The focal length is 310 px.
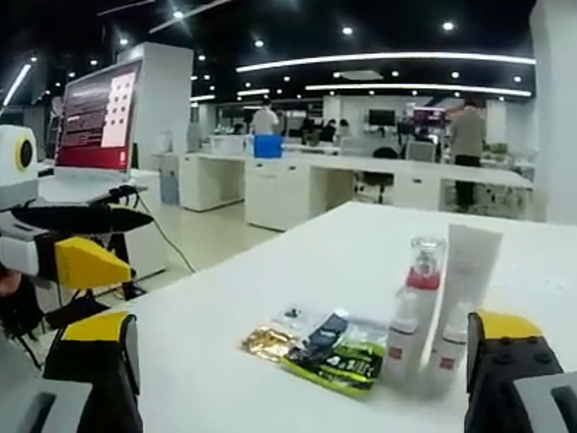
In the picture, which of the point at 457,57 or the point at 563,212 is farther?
the point at 457,57

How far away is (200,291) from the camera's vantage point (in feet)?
1.699

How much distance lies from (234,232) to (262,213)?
0.350 metres

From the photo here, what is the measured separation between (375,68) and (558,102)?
3.832 metres

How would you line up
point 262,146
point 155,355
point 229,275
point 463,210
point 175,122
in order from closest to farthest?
point 155,355 → point 229,275 → point 262,146 → point 463,210 → point 175,122

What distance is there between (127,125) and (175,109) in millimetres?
4628

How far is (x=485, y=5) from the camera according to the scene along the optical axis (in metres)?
2.466

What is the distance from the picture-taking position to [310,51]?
189.34 inches

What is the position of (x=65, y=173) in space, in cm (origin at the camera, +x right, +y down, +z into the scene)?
(-53.2, -8.7, 58.1)

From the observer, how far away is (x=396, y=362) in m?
0.291

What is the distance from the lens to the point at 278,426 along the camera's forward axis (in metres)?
0.252

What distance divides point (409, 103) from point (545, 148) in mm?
3284

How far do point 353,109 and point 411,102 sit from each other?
1.106 metres

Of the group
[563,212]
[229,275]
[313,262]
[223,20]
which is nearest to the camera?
[229,275]

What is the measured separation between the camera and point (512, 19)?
8.291ft

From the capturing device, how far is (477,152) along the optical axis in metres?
3.274

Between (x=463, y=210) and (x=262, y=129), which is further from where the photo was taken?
(x=262, y=129)

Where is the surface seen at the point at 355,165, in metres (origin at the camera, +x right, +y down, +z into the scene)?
(0.620, -0.468, 2.776)

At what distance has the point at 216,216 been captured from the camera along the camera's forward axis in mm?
3599

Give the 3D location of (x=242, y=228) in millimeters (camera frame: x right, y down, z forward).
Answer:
(-484, 124, 3181)

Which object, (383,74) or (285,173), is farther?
(383,74)

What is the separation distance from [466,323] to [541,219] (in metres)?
2.778

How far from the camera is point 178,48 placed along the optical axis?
14.301 ft
